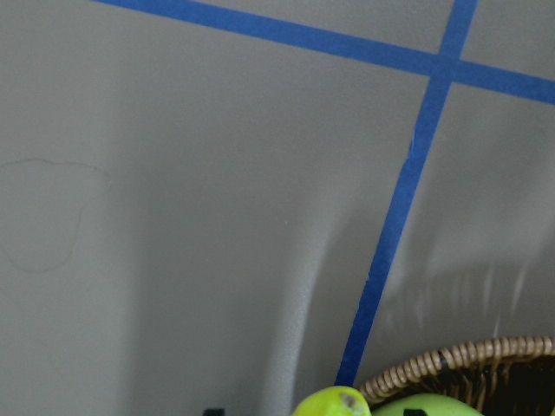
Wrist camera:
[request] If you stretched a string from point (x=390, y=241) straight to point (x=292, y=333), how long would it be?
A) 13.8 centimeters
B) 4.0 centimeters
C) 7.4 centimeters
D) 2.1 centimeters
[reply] C) 7.4 centimeters
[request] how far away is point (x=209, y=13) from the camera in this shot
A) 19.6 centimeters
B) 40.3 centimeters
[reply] A) 19.6 centimeters
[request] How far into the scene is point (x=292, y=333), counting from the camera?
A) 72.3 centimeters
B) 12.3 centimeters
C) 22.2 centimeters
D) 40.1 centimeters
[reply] C) 22.2 centimeters
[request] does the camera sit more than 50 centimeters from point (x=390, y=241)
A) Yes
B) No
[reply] B) No
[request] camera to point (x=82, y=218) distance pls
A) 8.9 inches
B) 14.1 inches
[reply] A) 8.9 inches
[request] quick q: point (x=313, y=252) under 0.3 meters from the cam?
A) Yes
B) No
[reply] A) Yes
